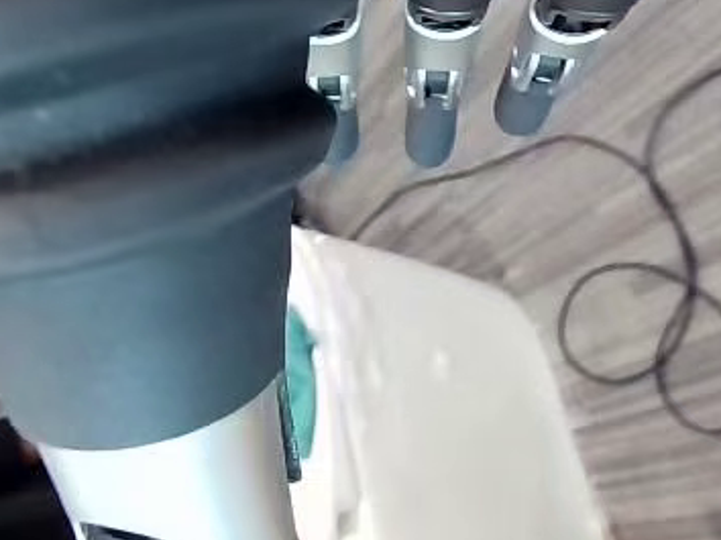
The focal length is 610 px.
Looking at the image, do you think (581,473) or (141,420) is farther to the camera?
(581,473)

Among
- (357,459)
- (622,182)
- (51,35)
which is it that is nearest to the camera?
(51,35)

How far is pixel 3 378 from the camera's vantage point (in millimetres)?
71

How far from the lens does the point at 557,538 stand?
0.769 meters

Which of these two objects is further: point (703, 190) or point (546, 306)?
point (546, 306)

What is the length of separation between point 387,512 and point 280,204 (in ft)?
2.101

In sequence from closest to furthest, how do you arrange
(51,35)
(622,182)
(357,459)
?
(51,35)
(357,459)
(622,182)

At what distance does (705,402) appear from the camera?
72.5cm

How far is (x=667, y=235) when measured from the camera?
2.526 ft

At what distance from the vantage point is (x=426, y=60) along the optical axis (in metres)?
0.156

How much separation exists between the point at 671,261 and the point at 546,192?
217mm

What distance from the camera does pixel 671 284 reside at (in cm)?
76.3

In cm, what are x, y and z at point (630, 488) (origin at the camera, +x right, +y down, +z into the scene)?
(34.1, 27.8, 80.2)

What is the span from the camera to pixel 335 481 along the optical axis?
642 mm

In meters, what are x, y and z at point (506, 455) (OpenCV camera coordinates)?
(0.181, 0.233, 0.780)

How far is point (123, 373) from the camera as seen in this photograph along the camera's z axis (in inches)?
2.41

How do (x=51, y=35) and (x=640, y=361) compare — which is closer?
(x=51, y=35)

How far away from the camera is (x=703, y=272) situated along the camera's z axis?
0.732 m

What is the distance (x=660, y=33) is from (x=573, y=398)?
0.480m

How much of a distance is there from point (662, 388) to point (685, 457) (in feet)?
0.268

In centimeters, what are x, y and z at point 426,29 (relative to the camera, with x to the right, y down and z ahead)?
(1.5, -5.4, 14.3)

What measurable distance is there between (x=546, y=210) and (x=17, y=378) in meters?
0.918
